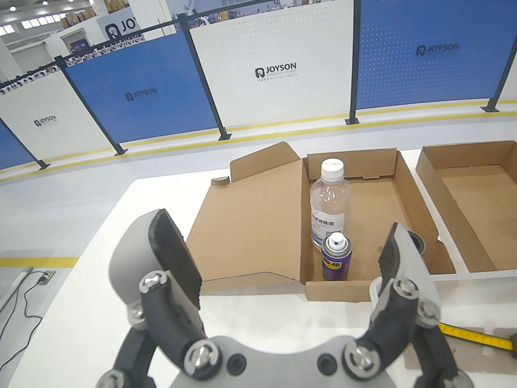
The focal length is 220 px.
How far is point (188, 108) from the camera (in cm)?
237.2
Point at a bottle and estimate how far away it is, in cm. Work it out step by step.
Pixel: (331, 191)
Endpoints: (310, 204), (349, 204)
Size in the image = 349 - 310 = 39 px
Actual size ≈ 5.7 cm
Depth = focal length × actual size / size in the image = 220 × 5.7 / 39 = 32.2 cm
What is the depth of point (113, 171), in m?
2.410
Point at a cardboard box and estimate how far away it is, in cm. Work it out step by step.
Pixel: (248, 236)
Endpoints: (197, 215), (436, 229)
Size in the image = √((436 - 197)² + (229 - 215)²) = 239 px
Actual size ≈ 48.6 cm
Depth = focal length × actual size / size in the image = 220 × 48.6 / 239 = 44.7 cm
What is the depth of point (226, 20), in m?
1.823
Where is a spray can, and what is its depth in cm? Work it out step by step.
Pixel: (337, 246)
Endpoints: (321, 256), (351, 256)
Size in the image = 351 - 321 = 30 px
Actual size ≈ 4.1 cm
Depth = focal length × actual size / size in the image = 220 × 4.1 / 30 = 30.1 cm
